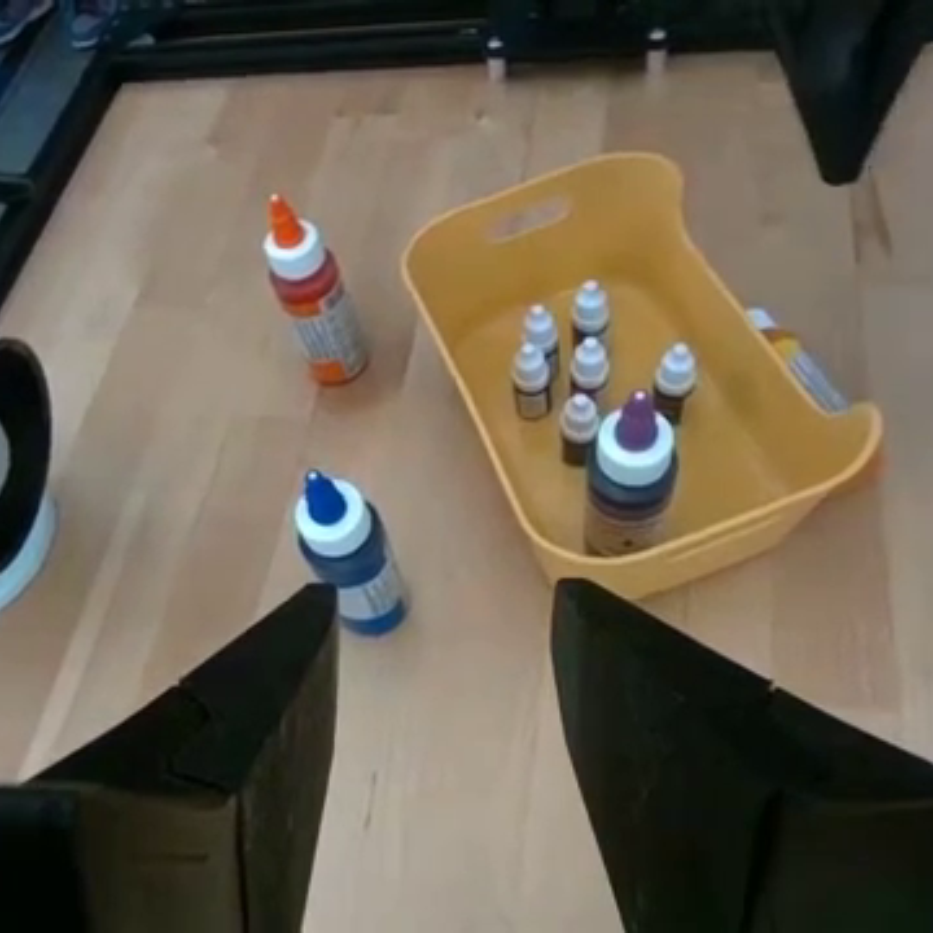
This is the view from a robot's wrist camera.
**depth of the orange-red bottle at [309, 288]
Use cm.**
41cm

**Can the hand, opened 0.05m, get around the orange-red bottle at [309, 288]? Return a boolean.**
true

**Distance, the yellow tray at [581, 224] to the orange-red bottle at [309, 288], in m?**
0.14m

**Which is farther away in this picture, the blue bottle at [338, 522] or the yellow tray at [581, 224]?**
the yellow tray

